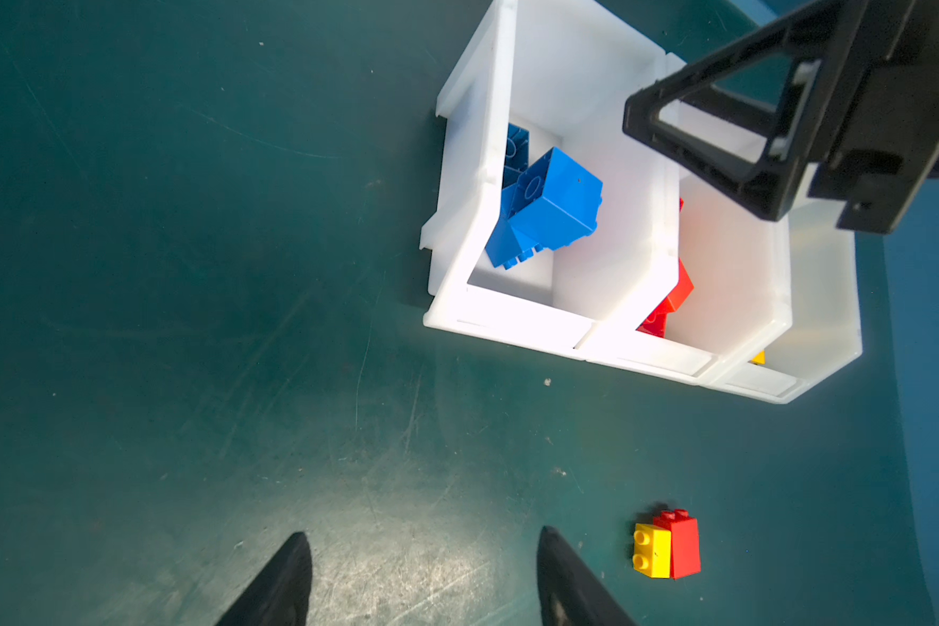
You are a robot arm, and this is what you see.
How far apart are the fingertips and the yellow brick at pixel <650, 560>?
~0.263 metres
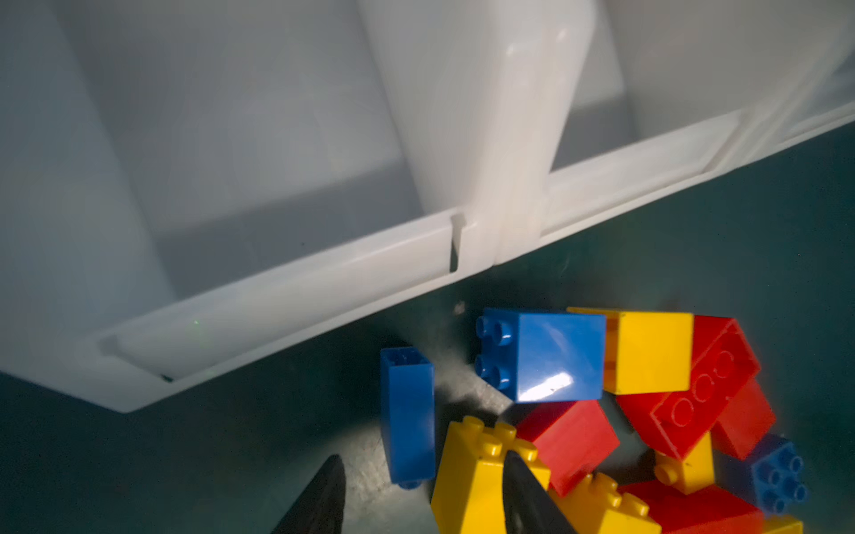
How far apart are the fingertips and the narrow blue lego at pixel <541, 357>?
~0.057 metres
